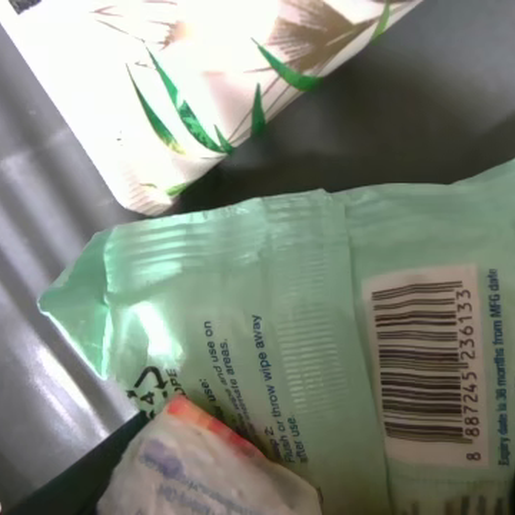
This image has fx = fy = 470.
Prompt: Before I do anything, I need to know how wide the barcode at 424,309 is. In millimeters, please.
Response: 14 millimeters or so.

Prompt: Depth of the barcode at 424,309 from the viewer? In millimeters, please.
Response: I'd say 62 millimeters.

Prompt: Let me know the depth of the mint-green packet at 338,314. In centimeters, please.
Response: 6.4 centimeters, roughly.

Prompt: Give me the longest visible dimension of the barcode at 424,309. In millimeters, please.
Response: About 27 millimeters.

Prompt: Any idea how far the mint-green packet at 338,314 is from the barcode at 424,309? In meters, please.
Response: Around 0.012 meters.

